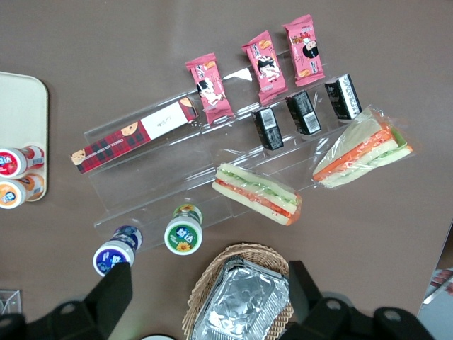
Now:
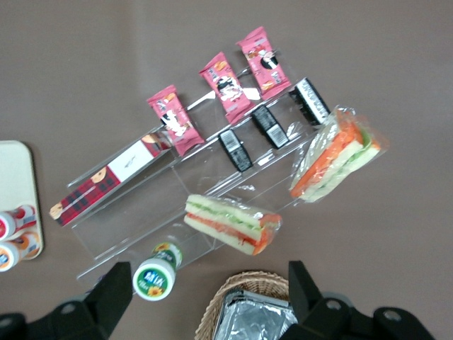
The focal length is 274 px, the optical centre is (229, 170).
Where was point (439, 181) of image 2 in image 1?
[426, 188]
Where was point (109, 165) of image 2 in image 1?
[141, 121]
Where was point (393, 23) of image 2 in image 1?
[422, 38]
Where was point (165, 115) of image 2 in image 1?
[202, 82]
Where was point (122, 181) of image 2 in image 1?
[152, 139]
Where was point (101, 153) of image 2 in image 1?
[124, 106]
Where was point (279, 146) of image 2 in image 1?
[310, 133]
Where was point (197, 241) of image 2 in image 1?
[205, 208]
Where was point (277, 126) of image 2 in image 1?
[312, 113]
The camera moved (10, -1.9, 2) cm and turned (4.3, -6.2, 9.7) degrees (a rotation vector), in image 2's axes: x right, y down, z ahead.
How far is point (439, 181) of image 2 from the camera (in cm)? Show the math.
Match in image 1: (426, 188)
Lens distortion: small
Without the rotation = (426, 188) rotated by (-4.3, 6.2, -9.7) degrees = (478, 172)
Parallax in x = 478 - 439 = 39 px
Pixels from centre = 478 - 229 = 249 px
Depth = (focal length · move right - pixels from centre · move ahead) / parallax = (274 · 10 - 249 · 2) / 39 = (2740 - 498) / 39 = 2242 / 39 = 57.5 cm
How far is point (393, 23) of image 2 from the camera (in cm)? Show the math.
Match in image 1: (422, 38)
Lens distortion: small
Without the rotation = (422, 38) rotated by (-4.3, 6.2, -9.7) degrees = (436, 19)
Parallax in x = 436 - 393 = 43 px
Pixels from centre = 436 - 229 = 207 px
Depth = (focal length · move right - pixels from centre · move ahead) / parallax = (274 · 10 - 207 · 2) / 43 = (2740 - 414) / 43 = 2326 / 43 = 54.1 cm
